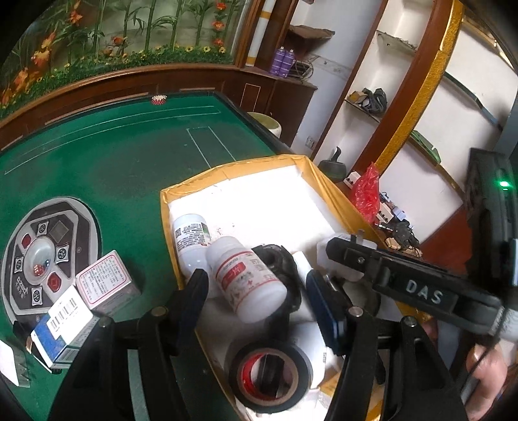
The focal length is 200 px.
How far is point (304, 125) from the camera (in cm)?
147.8
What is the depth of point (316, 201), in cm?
24.1
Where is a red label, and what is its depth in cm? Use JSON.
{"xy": [240, 268], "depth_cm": 11.8}
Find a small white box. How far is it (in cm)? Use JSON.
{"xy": [105, 285], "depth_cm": 11.5}
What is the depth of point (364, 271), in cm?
12.3
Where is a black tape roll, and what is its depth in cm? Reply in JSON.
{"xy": [285, 353], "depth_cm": 11.4}
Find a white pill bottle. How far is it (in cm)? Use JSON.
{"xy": [254, 293], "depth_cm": 10.5}
